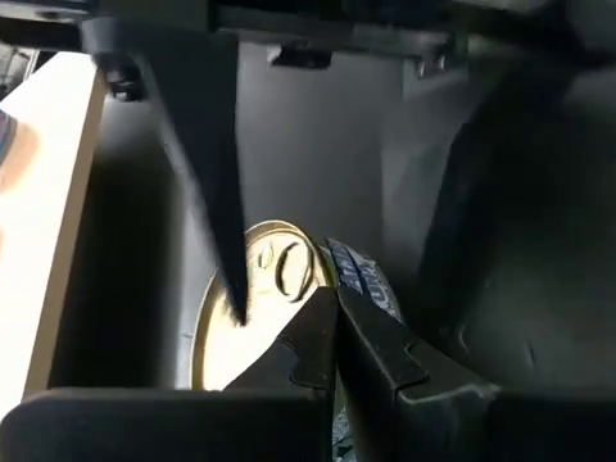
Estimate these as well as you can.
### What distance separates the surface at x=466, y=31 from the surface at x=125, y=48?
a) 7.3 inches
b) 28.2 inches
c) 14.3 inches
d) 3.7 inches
d

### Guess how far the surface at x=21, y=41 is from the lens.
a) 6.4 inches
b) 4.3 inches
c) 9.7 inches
b

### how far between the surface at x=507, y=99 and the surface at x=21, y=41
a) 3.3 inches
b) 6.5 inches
b

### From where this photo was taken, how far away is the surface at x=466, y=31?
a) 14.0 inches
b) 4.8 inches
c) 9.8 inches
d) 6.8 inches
b

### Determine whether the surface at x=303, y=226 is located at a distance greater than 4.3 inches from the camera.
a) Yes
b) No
a

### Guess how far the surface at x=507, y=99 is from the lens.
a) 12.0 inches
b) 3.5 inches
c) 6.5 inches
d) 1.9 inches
c

